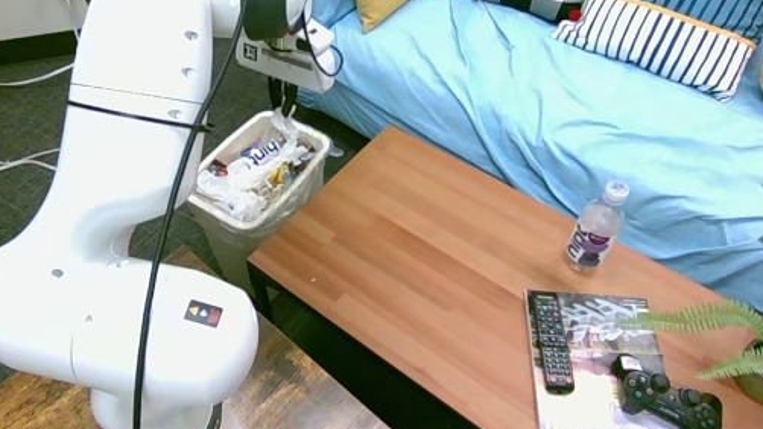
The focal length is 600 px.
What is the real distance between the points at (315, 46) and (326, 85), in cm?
8.2
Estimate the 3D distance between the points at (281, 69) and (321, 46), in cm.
10.5
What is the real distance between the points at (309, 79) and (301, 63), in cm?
3.3
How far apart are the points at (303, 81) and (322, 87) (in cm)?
4.3
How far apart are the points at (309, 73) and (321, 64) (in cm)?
3.9
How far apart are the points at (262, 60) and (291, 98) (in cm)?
9.2
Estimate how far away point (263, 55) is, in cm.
112.9
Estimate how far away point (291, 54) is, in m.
1.093
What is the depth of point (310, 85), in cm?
110.9
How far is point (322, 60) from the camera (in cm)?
107.2
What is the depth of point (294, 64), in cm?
110.5
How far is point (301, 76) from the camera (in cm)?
110.9
